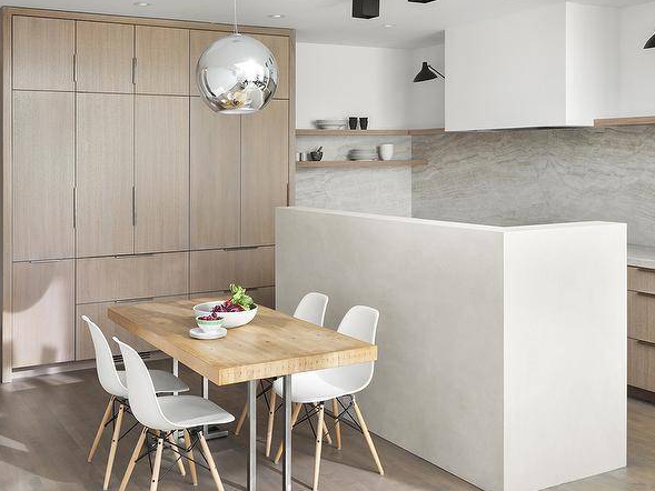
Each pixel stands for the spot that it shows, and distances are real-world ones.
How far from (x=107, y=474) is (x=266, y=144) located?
3.34 meters

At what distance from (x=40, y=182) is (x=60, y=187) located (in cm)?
14

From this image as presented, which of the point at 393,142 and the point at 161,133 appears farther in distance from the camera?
the point at 393,142

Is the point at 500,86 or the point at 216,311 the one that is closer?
the point at 216,311

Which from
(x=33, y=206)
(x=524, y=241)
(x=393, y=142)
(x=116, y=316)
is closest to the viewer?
(x=524, y=241)

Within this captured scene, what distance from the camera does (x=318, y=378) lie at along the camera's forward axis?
4030mm

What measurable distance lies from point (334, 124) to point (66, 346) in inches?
116

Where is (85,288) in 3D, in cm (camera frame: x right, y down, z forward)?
(-176, 31, 581)

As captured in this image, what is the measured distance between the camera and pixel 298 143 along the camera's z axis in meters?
7.14

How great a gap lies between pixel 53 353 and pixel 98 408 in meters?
0.97

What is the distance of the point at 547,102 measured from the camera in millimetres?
5576

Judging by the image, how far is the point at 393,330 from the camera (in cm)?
421

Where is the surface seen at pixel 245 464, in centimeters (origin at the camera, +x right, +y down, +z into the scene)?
(-41, 110, 404)

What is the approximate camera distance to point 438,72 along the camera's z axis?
7.25m

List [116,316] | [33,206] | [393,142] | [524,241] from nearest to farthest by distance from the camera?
[524,241] → [116,316] → [33,206] → [393,142]

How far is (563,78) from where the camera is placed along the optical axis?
5436 mm

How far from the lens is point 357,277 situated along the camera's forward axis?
177 inches

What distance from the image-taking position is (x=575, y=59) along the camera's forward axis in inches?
215

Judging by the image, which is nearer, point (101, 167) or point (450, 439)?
point (450, 439)

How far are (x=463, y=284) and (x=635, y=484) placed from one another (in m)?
1.23

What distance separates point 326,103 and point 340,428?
139 inches

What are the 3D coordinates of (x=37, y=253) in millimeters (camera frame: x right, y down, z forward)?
(-2039, 59, 5621)

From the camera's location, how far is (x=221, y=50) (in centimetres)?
324
